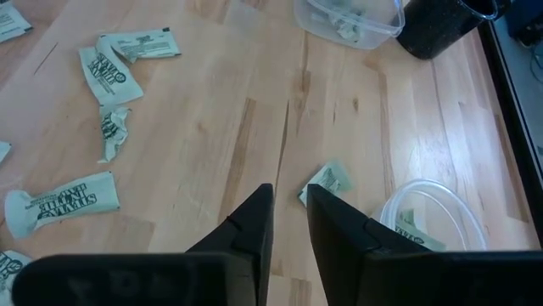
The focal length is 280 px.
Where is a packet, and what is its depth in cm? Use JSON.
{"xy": [115, 88], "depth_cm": 22.7}
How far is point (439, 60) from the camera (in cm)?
43.2
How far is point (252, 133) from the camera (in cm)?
26.0
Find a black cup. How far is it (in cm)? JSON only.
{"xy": [439, 19], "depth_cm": 35.7}
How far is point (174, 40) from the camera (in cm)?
26.8
